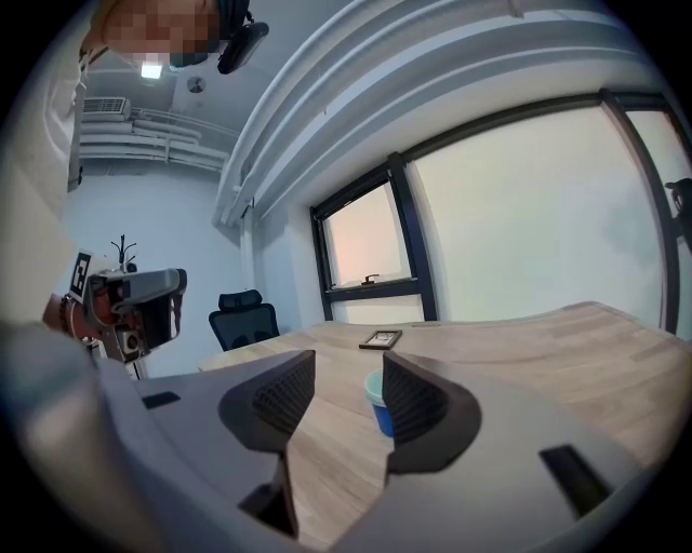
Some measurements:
Verify: the spot at (304, 322) has smaller depth from the camera than the spot at (443, 161). Yes or no?
=> no
From where the camera sits, does the spot at (335, 394) lie nearer than the spot at (343, 156)? Yes or no?
=> yes
Give the depth of the spot at (434, 132) relative to the camera. (Unit: cm) Answer in a sentence.
=> The camera depth at the spot at (434, 132) is 77 centimeters.
Would you say the spot at (455, 253) is behind the spot at (294, 268), depth-wise, from the camera's view? Yes or no?
=> no
